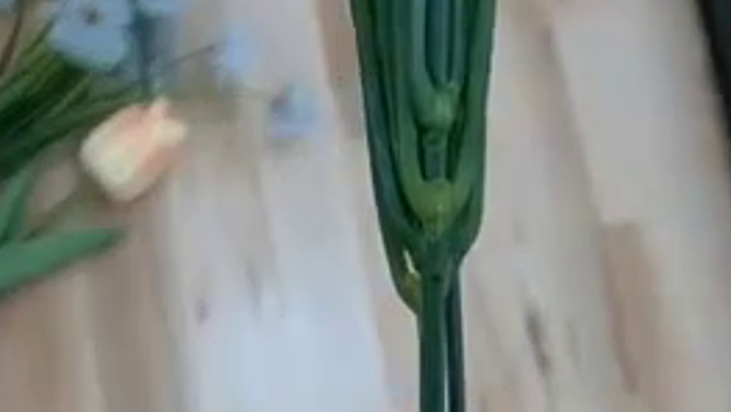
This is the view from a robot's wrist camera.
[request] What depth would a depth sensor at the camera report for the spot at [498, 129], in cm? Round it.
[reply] 48cm.
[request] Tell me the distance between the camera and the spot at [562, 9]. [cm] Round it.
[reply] 51cm.
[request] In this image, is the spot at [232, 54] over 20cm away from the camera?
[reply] Yes.
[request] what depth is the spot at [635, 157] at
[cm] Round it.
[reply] 50cm.
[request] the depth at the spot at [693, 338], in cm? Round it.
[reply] 47cm.
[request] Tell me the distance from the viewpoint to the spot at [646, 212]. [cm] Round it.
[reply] 49cm.
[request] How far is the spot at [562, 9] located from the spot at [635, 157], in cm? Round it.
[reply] 9cm.
